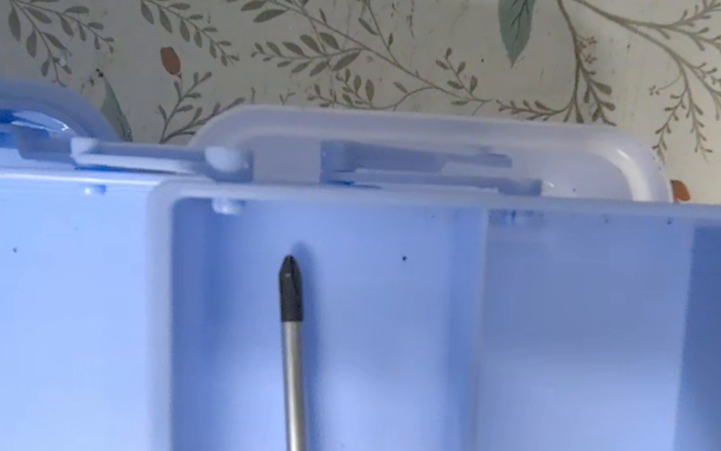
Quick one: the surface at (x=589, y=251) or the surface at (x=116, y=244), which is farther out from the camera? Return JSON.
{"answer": "surface at (x=116, y=244)"}
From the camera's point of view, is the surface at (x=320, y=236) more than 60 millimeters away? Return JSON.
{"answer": true}
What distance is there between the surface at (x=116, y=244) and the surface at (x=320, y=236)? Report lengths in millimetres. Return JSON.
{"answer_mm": 59}
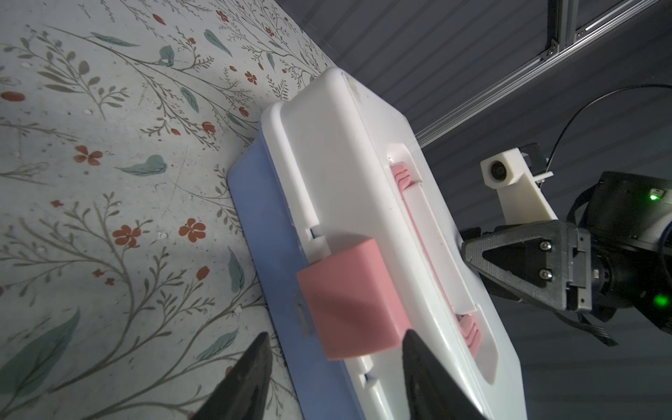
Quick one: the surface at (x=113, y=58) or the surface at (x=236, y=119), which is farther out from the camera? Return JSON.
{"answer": "surface at (x=236, y=119)"}
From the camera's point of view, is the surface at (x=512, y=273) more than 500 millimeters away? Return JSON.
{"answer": false}
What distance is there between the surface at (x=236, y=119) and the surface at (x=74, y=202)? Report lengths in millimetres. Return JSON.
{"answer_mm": 145}
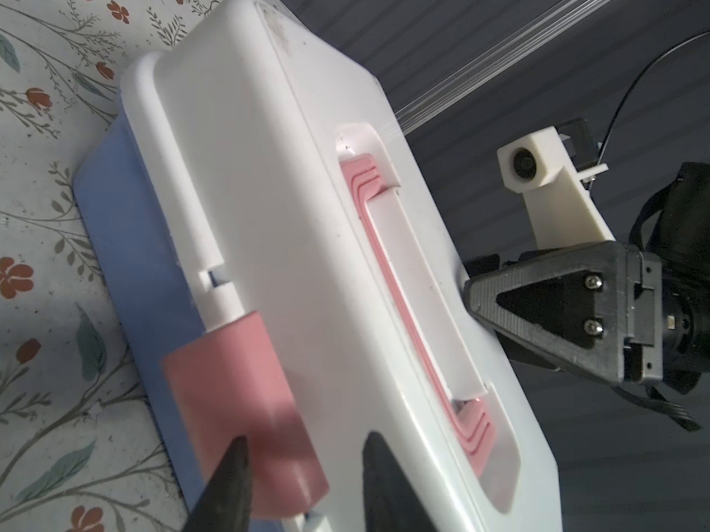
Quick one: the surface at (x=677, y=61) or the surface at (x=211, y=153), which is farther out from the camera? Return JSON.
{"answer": "surface at (x=677, y=61)"}
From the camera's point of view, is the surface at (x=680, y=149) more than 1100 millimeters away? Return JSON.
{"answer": false}
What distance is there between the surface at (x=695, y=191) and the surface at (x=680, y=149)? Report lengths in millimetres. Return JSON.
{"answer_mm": 493}
